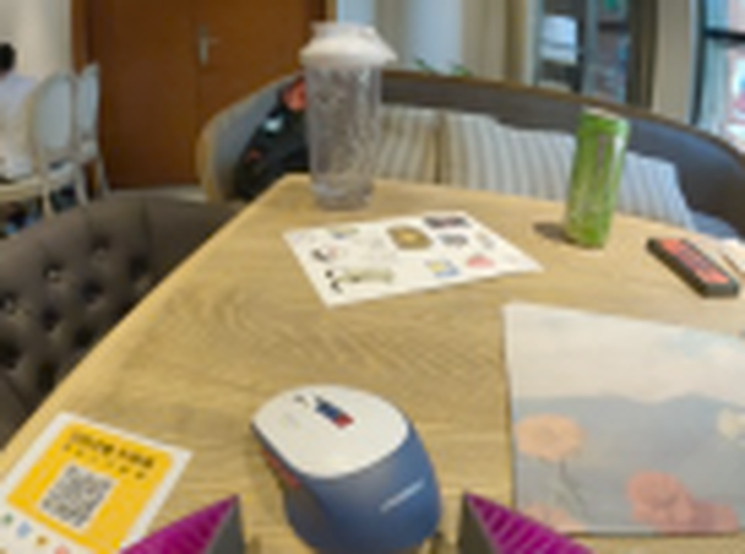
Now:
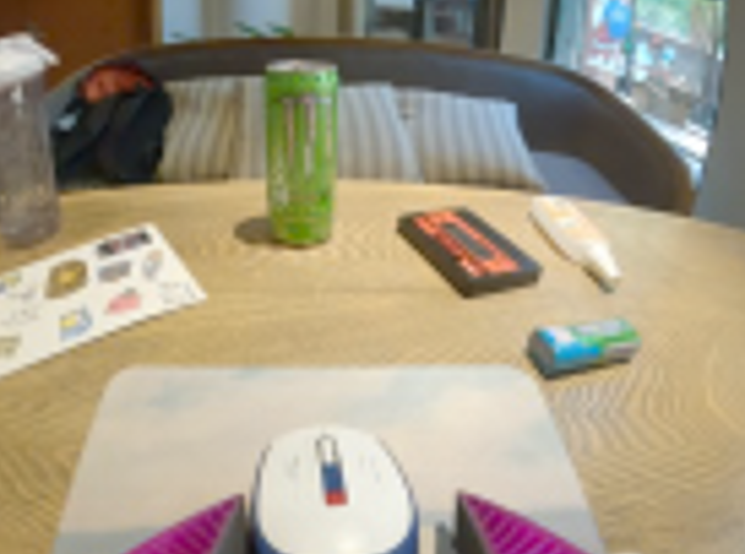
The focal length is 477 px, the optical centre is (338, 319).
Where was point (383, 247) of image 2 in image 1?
[641, 257]
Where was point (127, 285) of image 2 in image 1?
[473, 250]
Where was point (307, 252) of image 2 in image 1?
[594, 252]
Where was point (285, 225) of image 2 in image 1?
[579, 229]
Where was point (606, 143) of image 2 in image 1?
out of view
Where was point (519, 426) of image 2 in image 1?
out of view
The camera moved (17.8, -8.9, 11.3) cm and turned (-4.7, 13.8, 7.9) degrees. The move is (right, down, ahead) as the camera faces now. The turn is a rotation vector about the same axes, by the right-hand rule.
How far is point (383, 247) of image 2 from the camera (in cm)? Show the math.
In image 1: (641, 257)
Lens distortion: too large to triangulate
Depth by eye: about 41.8 cm
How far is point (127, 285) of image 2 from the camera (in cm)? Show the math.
In image 1: (473, 250)
Lens distortion: too large to triangulate
Depth by eye: about 35.8 cm
